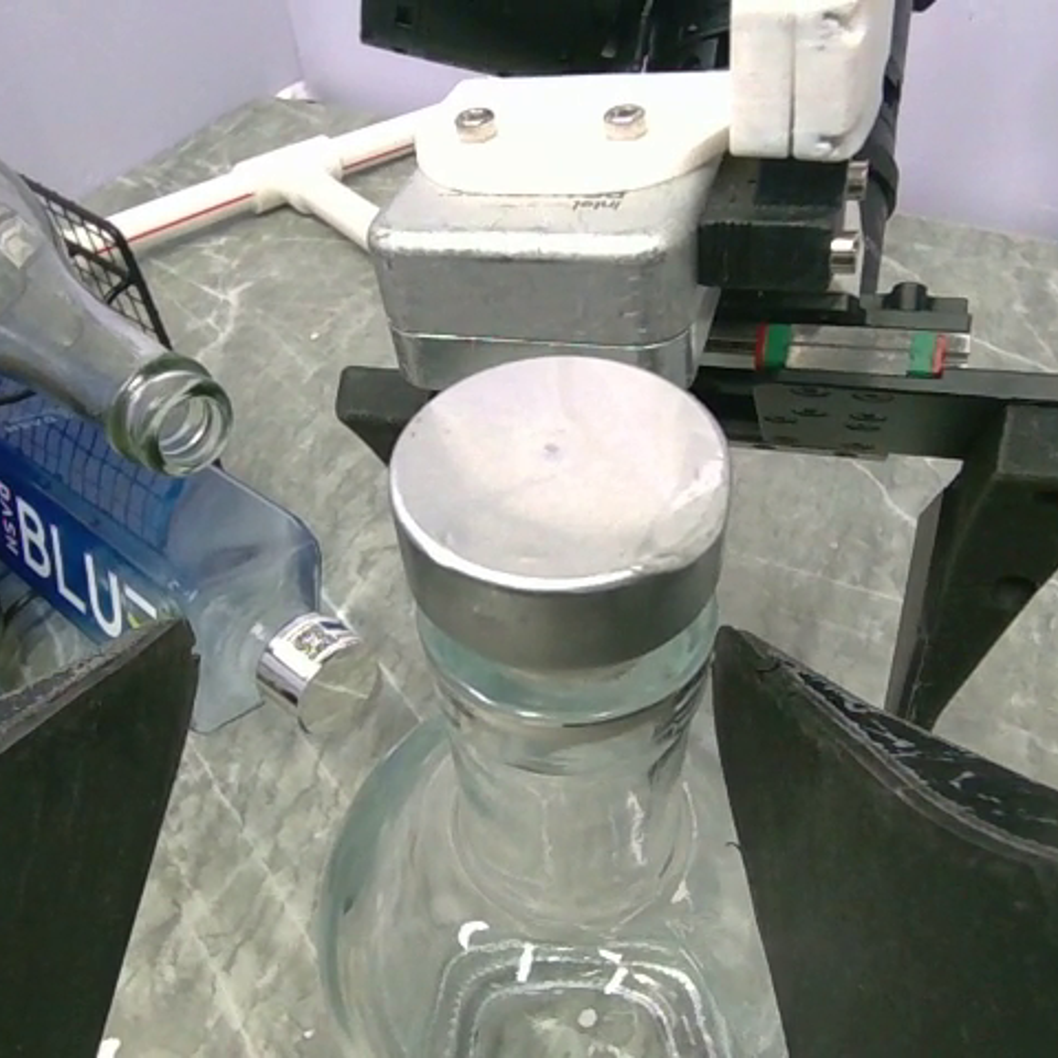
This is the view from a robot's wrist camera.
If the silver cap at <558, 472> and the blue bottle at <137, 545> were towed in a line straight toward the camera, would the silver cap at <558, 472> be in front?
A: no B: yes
B
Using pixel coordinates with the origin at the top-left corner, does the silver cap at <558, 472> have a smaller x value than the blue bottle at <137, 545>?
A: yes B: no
B
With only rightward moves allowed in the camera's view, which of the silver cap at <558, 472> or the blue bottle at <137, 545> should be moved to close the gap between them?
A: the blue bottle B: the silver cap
A
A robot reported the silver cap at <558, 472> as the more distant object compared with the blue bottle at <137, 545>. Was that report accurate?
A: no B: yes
A
